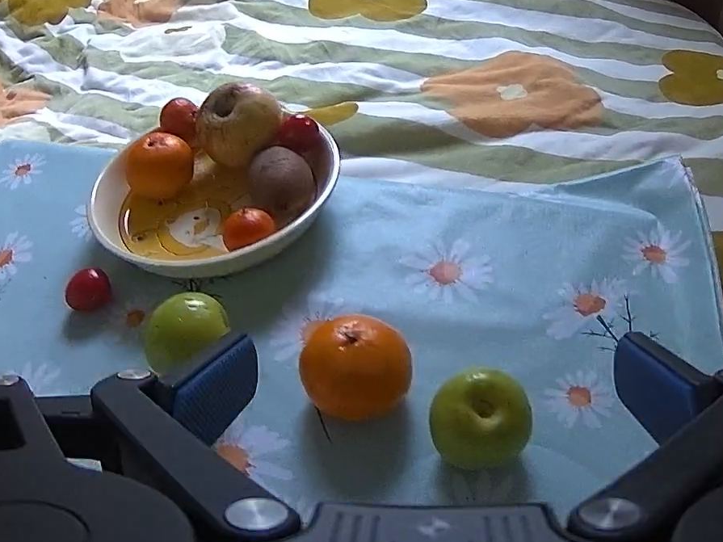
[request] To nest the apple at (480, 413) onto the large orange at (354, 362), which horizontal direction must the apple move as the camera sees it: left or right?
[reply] left
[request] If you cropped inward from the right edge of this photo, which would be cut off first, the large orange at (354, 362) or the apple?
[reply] the apple
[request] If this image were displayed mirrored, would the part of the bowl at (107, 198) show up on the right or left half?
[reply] right
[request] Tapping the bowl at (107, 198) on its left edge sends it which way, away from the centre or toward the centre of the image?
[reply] toward the centre
